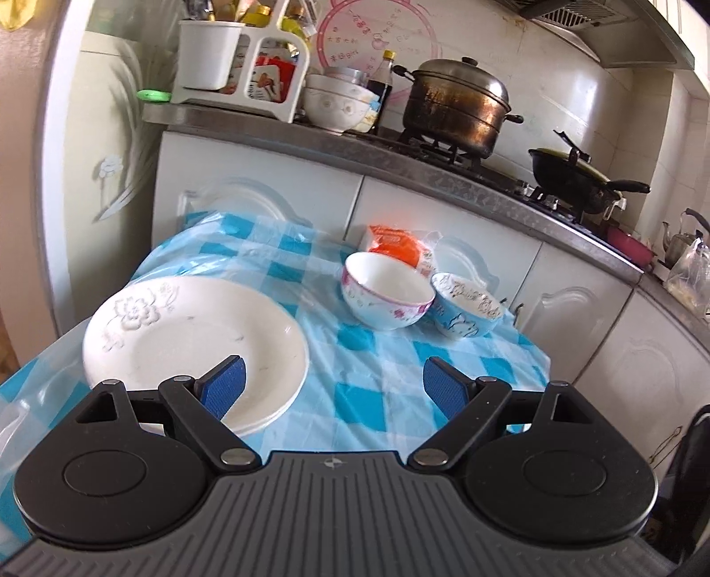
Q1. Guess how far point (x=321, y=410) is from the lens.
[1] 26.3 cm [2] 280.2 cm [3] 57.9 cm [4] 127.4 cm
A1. [1] 26.3 cm

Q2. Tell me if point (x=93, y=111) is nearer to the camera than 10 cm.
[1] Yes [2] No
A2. [2] No

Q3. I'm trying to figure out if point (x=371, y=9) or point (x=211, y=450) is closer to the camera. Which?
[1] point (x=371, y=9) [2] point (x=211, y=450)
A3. [2] point (x=211, y=450)

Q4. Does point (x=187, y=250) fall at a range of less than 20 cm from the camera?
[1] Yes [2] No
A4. [2] No

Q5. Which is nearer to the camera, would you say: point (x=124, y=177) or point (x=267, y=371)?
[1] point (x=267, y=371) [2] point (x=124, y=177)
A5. [1] point (x=267, y=371)

